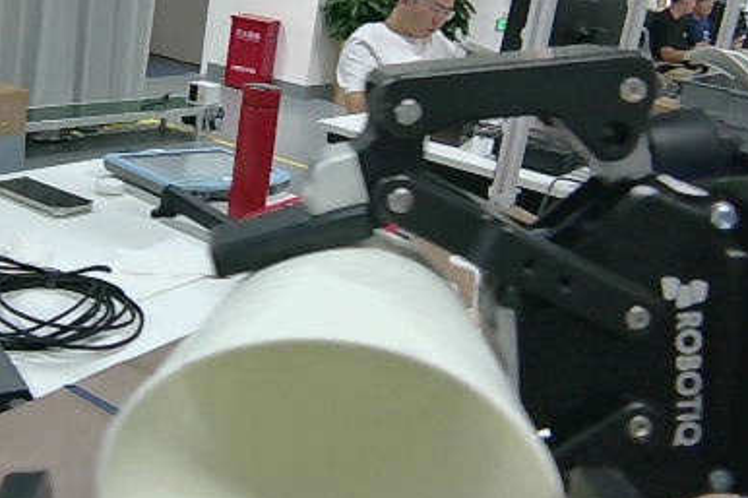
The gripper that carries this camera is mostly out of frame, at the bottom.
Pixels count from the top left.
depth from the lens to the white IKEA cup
20.3 cm
